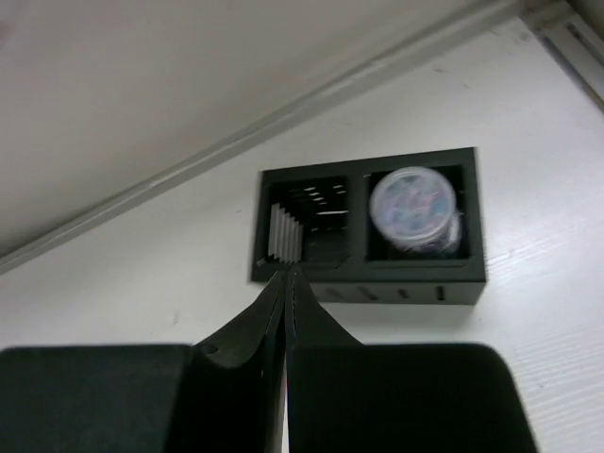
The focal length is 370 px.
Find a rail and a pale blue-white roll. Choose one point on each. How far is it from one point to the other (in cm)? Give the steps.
Rail: at (566, 39), depth ~ 44.0 cm
Pale blue-white roll: at (412, 207), depth ~ 28.3 cm
Gap in the image plane ~ 31.2 cm
Depth gap = 44.0 - 28.3 = 15.7 cm
Straight-line distance = sqrt(gap in the image plane**2 + depth gap**2) = sqrt(31.2**2 + 15.7**2) = 34.9 cm
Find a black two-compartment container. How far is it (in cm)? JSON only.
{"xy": [359, 273], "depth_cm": 29.0}
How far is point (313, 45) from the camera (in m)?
0.476
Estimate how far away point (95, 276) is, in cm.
56.0
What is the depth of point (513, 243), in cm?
37.9
